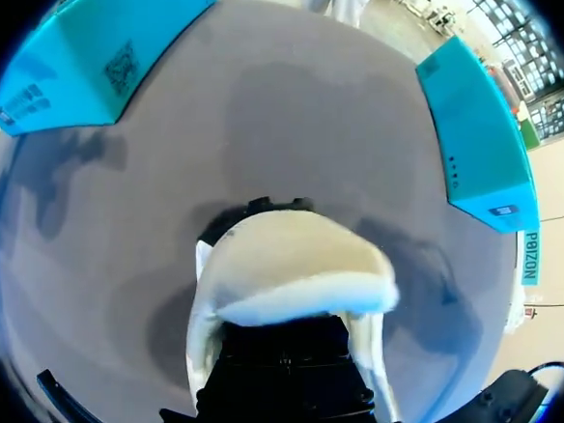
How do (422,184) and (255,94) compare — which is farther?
(422,184)

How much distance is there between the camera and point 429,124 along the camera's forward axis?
0.789ft

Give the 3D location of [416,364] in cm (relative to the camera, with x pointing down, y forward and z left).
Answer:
(20.2, 16.7, -18.0)

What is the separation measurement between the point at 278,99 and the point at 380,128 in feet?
0.394

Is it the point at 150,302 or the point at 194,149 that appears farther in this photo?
the point at 194,149

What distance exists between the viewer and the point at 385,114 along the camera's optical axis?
0.697 ft

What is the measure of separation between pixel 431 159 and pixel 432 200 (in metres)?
0.063

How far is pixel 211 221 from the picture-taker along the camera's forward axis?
0.145m

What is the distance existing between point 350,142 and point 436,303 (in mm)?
229

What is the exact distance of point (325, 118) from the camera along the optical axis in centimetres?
18.6

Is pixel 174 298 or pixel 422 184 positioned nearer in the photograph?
pixel 174 298

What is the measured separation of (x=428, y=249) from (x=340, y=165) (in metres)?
0.149

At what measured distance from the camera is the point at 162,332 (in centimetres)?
11.9

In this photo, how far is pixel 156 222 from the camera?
13.4 cm

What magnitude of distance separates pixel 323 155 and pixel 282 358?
161 mm

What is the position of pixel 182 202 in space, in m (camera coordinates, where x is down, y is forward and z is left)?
(-0.008, 0.141, 0.076)

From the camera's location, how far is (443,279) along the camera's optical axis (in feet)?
0.644

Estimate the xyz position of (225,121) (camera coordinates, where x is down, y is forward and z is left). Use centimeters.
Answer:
(-7.9, 16.1, 4.9)

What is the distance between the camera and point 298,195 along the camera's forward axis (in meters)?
0.164

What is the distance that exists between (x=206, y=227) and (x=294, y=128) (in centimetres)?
11.4

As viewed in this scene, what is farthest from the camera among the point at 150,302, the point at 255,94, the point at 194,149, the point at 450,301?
the point at 450,301

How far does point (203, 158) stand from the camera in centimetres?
15.1

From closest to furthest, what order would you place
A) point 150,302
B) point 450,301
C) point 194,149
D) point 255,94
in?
point 150,302, point 194,149, point 255,94, point 450,301
